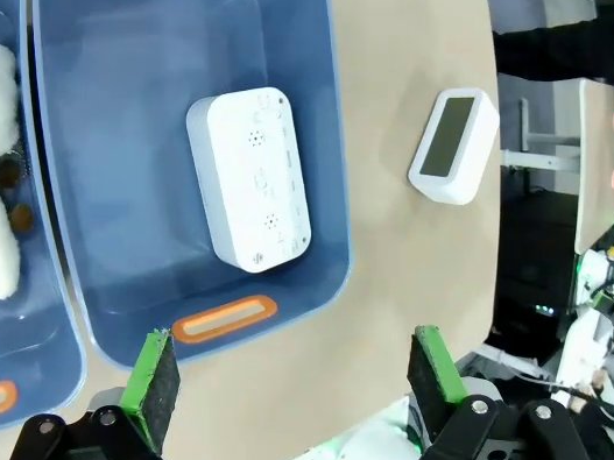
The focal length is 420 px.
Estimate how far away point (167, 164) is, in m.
0.324
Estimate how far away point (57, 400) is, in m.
0.219
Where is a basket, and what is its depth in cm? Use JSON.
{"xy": [307, 82], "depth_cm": 31.7}
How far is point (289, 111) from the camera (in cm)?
32.0
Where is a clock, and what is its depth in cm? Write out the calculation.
Pixel: (254, 181)
Edge pixels: (233, 92), (269, 268)
Apparent span = sqrt((269 - 233)**2 + (268 - 92)**2) = 180 px
Actual span ~ 13.7 cm
Depth = focal length * actual span / apparent span = 420 * 13.7 / 180 = 32.0 cm
